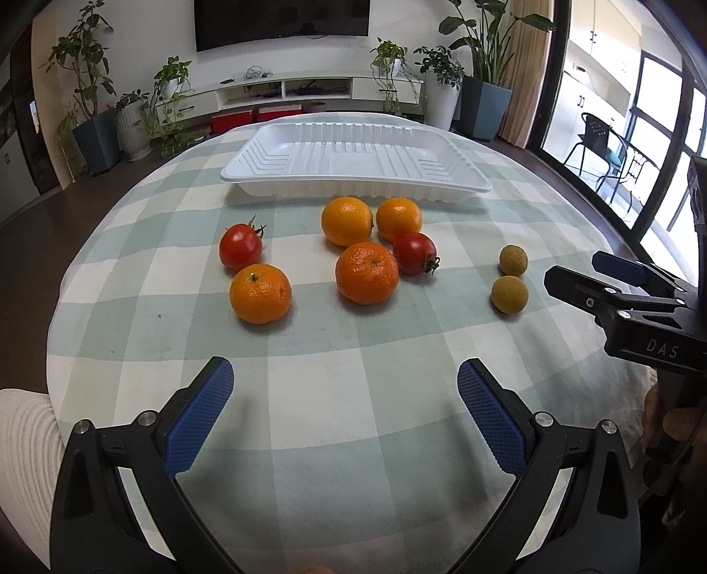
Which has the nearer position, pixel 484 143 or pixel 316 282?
pixel 316 282

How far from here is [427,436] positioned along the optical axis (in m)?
0.126

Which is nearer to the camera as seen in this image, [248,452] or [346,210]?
[248,452]

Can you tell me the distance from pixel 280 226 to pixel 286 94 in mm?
2063

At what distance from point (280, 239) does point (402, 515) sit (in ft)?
0.713

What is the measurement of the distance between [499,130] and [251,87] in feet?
7.658

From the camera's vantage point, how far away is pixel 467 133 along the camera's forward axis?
196.2 centimetres

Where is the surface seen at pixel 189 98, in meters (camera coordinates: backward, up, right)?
(-1.421, 1.368, -1.145)

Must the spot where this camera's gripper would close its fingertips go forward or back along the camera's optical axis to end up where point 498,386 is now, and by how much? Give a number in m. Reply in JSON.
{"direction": "back", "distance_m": 0.048}

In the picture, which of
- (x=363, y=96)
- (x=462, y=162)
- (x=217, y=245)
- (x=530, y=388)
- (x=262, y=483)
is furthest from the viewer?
(x=363, y=96)

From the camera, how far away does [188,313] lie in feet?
0.561

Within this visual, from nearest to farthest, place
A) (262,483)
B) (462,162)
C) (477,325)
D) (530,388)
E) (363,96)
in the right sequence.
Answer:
(262,483)
(530,388)
(477,325)
(462,162)
(363,96)

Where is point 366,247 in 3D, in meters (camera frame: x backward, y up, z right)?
(-0.174, 0.023, 0.014)

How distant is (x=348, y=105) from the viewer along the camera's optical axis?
1.921 metres

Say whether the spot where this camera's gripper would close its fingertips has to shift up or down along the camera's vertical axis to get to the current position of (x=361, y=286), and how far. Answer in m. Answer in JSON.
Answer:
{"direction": "up", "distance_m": 0.033}

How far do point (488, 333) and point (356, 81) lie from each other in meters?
2.029

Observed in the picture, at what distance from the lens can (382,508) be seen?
100 millimetres

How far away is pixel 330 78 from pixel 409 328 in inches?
80.70

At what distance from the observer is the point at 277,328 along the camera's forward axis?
169mm

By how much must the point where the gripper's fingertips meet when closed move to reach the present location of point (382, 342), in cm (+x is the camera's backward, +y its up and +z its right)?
(-3.5, -0.1, 2.3)

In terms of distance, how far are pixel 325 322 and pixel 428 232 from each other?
0.130 m

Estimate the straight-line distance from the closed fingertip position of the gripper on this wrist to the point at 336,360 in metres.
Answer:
0.029

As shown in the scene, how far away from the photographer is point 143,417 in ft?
0.199

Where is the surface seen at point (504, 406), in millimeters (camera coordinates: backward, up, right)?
(-72, -40, 52)

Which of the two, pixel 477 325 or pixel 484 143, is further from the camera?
pixel 484 143

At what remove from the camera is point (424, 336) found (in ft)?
0.556

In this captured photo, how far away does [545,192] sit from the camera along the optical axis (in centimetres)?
33.9
